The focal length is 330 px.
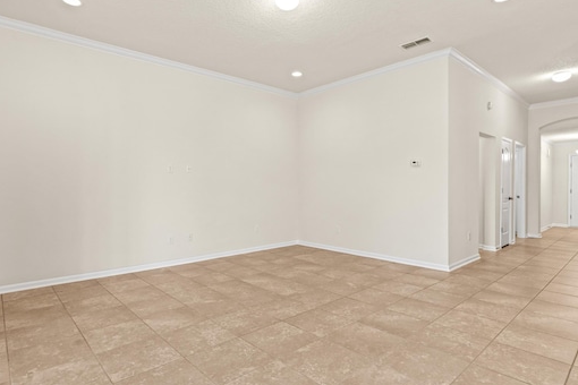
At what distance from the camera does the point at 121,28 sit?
153 inches

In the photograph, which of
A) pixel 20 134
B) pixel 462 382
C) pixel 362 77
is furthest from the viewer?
pixel 362 77

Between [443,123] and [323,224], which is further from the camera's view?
[323,224]

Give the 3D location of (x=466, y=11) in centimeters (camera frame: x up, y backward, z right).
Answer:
(194, -359, 190)

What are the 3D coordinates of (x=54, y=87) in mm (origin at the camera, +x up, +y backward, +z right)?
(1284, -3963, -2867)

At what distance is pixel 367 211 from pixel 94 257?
4.16m

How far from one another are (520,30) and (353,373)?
434 cm

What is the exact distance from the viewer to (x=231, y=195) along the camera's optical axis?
578 centimetres

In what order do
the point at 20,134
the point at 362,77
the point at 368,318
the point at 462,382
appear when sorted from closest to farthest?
the point at 462,382, the point at 368,318, the point at 20,134, the point at 362,77

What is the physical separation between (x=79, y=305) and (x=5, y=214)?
143 centimetres

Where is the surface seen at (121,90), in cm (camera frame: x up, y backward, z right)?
(142, -450, -231)

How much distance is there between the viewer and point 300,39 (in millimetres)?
4246

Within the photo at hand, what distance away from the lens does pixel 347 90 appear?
597 cm

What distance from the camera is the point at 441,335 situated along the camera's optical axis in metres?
2.73

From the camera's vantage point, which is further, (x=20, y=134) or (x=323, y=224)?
(x=323, y=224)

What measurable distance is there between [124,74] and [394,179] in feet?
14.1

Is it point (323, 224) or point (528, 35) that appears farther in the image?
point (323, 224)

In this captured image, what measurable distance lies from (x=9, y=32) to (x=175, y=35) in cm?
181

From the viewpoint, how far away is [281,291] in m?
3.85

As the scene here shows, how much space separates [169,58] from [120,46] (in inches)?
26.2

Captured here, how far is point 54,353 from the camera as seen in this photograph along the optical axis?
2.37 meters

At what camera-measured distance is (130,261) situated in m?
4.58

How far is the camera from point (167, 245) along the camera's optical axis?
495cm
